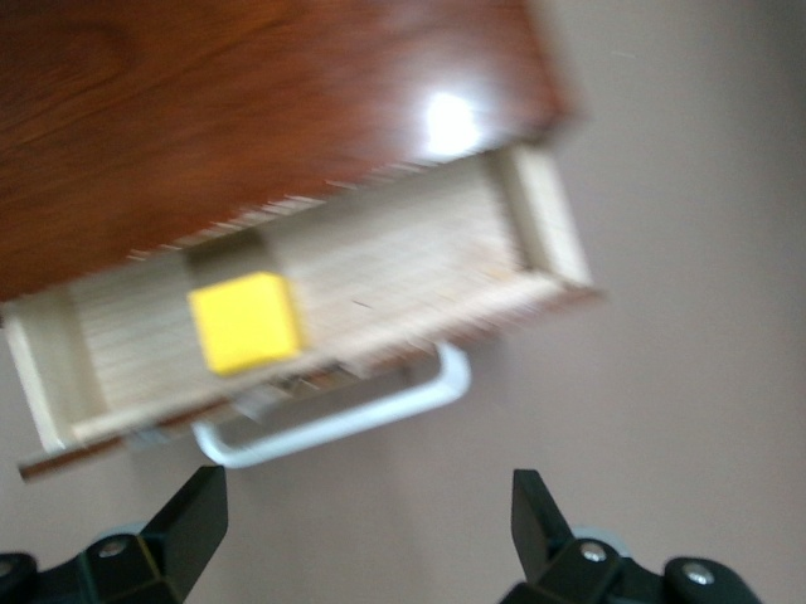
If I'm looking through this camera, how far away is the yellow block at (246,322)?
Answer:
Roughly 27.4 cm from the viewpoint.
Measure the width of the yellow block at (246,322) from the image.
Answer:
Somewhere near 5.9 cm.
